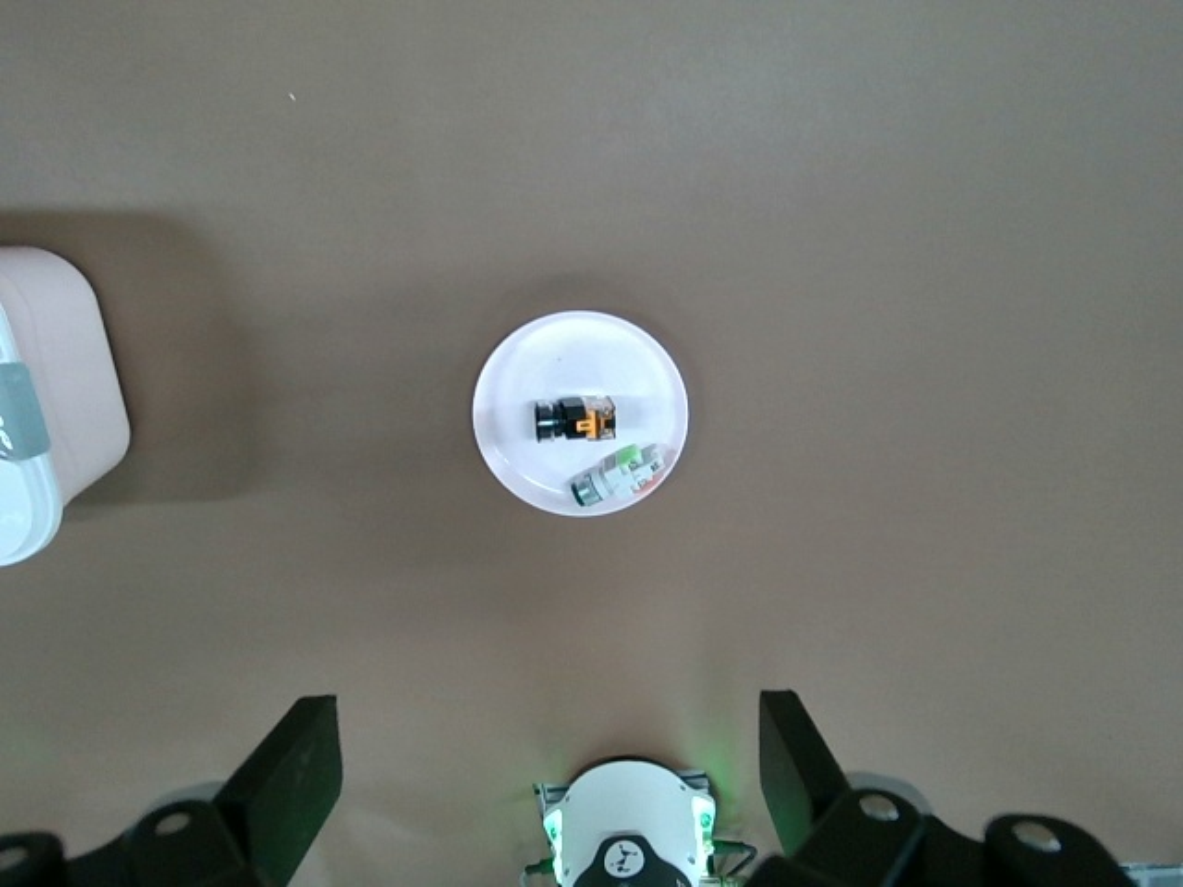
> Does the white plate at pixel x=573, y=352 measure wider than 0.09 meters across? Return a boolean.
true
